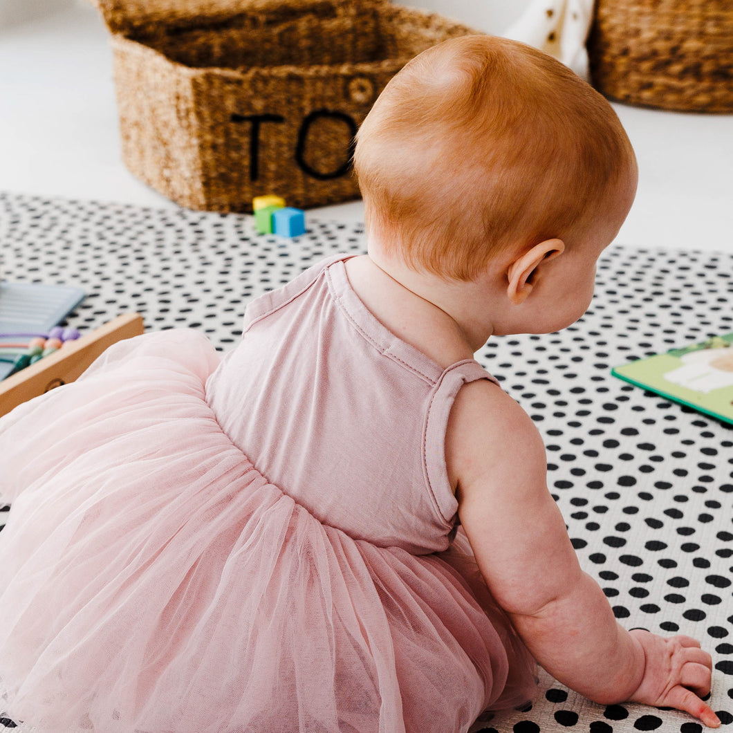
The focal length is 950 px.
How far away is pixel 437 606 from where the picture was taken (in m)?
0.65

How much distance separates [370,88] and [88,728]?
4.56ft

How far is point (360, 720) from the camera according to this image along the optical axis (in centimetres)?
61

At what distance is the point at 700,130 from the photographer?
7.89 ft

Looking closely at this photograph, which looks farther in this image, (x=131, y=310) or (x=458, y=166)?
(x=131, y=310)

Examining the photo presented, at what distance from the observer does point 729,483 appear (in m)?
1.01

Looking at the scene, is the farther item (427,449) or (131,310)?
(131,310)

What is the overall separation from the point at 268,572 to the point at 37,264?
3.74 ft

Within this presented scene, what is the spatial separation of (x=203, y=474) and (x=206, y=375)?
0.21 metres

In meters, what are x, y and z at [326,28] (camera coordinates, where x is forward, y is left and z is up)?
(2.25, 0.09, 0.80)

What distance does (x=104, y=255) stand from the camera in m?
1.64

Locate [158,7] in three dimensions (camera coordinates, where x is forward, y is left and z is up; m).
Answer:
(2.05, 0.45, 0.77)

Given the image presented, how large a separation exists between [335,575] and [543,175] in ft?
0.94

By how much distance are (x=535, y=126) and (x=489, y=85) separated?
40mm

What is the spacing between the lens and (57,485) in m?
0.68

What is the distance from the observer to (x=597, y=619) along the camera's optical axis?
65 centimetres

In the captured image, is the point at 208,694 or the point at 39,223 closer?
the point at 208,694

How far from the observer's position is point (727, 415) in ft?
3.61

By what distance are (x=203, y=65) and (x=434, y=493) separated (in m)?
1.74

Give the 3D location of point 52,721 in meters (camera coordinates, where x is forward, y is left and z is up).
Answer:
(0.62, 0.20, -0.23)

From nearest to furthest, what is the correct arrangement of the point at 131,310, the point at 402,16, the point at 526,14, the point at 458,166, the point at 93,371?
the point at 458,166 → the point at 93,371 → the point at 131,310 → the point at 402,16 → the point at 526,14

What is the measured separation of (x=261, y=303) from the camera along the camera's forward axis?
0.72m

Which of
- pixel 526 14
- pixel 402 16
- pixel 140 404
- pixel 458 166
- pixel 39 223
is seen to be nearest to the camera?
pixel 458 166
